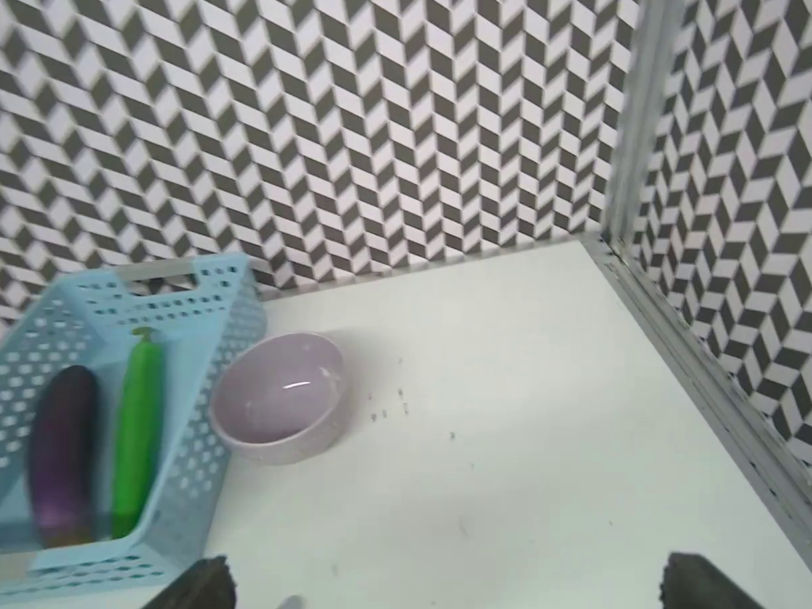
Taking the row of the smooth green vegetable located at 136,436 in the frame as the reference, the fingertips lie below it.
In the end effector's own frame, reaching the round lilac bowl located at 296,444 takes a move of 9.9 cm left, 15.5 cm down and 20.8 cm forward.
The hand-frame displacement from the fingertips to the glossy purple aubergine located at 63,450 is 30.6 cm left, 17.8 cm down and 22.5 cm forward.
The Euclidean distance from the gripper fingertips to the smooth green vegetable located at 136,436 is 40.2 cm.
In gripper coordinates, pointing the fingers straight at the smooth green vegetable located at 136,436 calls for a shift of 25.8 cm left and 18.4 cm down.
